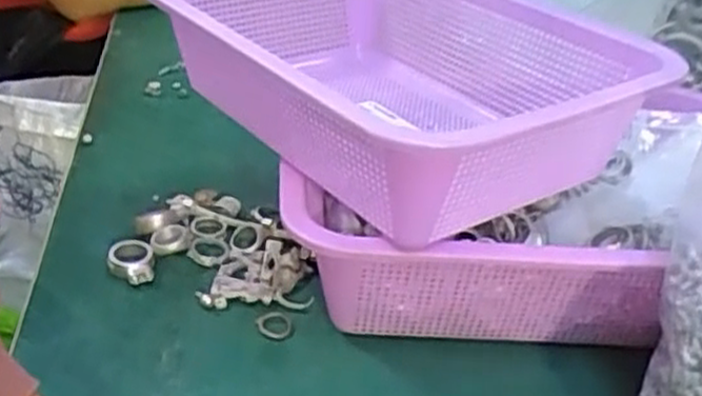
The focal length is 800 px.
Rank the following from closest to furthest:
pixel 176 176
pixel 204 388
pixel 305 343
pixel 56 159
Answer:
pixel 204 388 → pixel 305 343 → pixel 176 176 → pixel 56 159

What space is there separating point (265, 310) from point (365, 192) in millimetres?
122

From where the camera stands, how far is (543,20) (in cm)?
45.8

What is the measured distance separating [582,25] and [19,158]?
599 mm

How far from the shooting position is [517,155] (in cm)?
34.2

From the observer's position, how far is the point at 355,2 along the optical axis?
1.902ft

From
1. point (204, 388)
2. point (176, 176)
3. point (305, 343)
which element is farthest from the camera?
point (176, 176)

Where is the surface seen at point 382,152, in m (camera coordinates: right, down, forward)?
(0.012, -0.018, 0.318)

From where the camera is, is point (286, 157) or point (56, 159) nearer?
point (286, 157)

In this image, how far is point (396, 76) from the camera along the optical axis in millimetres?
541

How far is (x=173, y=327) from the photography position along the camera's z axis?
43.3 centimetres

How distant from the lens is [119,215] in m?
0.504

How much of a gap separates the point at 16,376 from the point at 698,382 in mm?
263

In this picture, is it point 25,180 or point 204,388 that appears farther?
point 25,180

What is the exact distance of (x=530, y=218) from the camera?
49.2 cm

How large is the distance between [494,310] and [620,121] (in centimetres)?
11.7

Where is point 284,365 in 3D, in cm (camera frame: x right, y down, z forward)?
(-3.5, 8.7, 42.1)

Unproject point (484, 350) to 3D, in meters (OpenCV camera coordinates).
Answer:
(0.072, 0.082, 0.443)

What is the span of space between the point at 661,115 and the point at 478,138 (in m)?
0.304

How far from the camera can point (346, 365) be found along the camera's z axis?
428 mm

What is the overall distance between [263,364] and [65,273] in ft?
0.419

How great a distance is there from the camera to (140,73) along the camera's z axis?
699 mm

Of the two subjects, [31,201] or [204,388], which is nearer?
[204,388]
